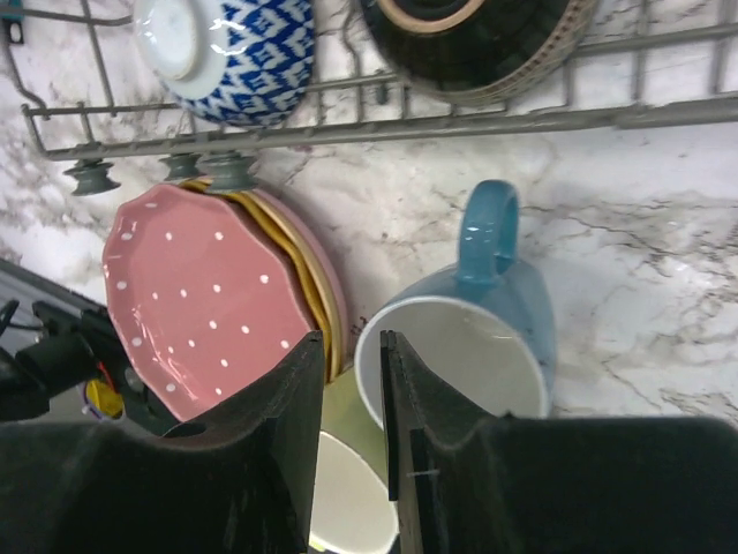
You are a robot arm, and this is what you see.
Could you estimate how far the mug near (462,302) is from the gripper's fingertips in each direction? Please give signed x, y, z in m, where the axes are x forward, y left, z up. (0.019, -0.039, 0.011)
